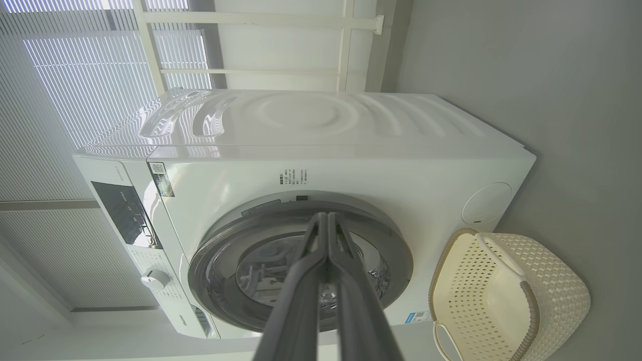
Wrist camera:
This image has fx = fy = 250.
Depth-wise, pixel (202, 277) or pixel (365, 51): which comes first? Pixel (202, 277)
Find which of pixel (161, 70) and pixel (553, 327) lies farther from the camera. Pixel (161, 70)
am i right that pixel (536, 148) is further from camera than pixel (579, 247)
True or false? True
